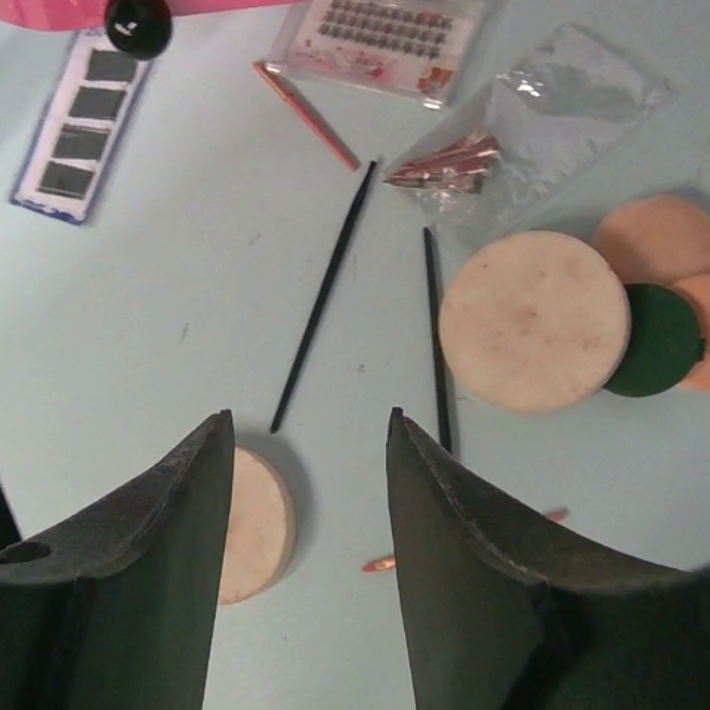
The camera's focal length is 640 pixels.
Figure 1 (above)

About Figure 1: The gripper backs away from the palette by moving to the right.
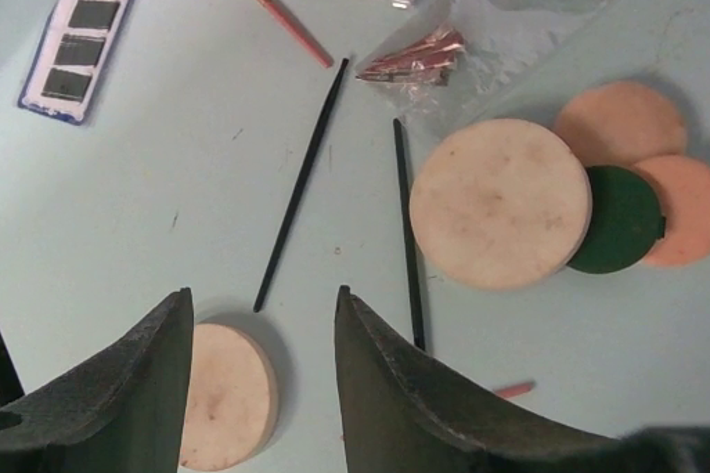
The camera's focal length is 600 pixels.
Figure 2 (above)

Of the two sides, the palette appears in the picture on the left.
